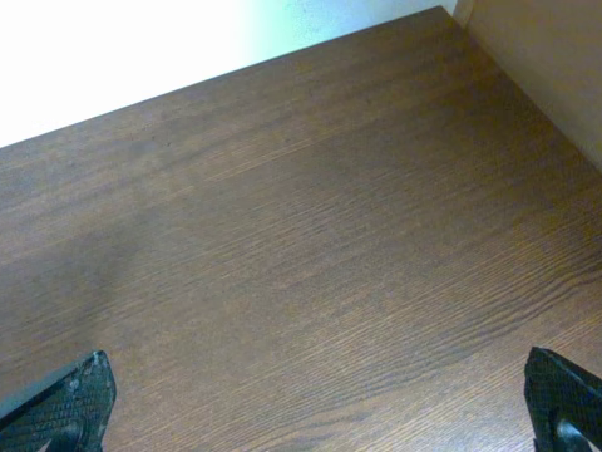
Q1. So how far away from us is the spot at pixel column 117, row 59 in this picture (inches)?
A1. Roughly 17.1 in

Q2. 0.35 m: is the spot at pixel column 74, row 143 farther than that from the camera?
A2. Yep

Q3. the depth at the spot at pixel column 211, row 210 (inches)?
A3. Roughly 16.9 in

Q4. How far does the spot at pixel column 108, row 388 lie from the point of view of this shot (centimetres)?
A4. Roughly 9.6 cm

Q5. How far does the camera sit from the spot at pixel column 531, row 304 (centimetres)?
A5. Roughly 38.7 cm

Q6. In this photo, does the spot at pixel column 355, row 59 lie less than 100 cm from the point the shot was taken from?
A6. Yep

